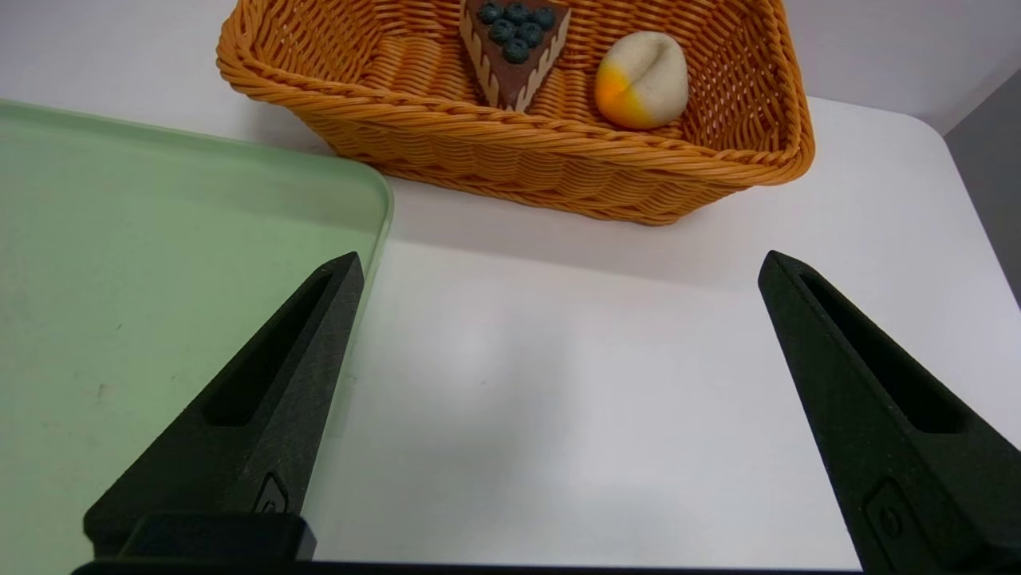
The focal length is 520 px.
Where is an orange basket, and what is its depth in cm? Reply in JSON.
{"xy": [352, 61], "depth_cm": 34.3}
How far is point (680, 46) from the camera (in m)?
0.367
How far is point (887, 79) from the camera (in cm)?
40.4
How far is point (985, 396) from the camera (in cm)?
29.8
